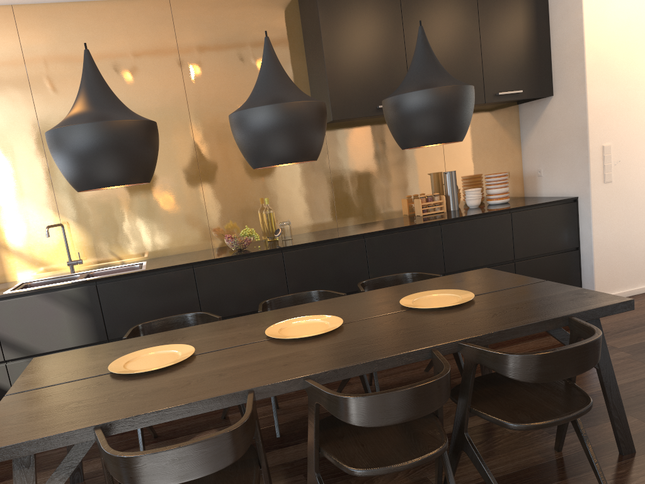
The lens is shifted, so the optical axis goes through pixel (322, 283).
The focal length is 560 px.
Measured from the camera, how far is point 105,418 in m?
1.80

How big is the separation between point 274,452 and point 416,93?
185cm

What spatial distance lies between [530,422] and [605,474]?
59cm

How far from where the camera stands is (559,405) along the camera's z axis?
2.09 meters

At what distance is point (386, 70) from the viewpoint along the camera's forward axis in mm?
4216

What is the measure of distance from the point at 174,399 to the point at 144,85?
3099 mm

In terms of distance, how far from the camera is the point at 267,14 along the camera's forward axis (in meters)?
4.36

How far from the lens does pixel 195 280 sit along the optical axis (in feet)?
12.6

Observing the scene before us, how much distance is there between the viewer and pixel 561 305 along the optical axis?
234 cm

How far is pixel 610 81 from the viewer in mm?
4355

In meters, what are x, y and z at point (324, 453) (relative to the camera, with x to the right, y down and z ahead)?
(0.01, 0.60, 1.96)

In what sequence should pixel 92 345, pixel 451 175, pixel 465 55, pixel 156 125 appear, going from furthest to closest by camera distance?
pixel 451 175
pixel 465 55
pixel 92 345
pixel 156 125

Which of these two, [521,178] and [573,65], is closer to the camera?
[573,65]

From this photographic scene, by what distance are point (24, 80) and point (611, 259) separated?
4728mm

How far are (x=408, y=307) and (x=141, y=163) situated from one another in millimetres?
1348

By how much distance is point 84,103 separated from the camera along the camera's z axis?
2053 millimetres

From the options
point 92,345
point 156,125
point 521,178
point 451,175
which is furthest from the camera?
point 521,178

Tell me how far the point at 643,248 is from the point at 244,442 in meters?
4.29

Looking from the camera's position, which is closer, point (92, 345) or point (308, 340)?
point (308, 340)

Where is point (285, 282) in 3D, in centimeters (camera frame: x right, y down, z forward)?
(-26, -1, 400)

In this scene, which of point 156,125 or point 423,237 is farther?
point 423,237

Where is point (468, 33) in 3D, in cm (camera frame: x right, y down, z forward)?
(114, -196, 436)

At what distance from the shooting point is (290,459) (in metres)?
2.75
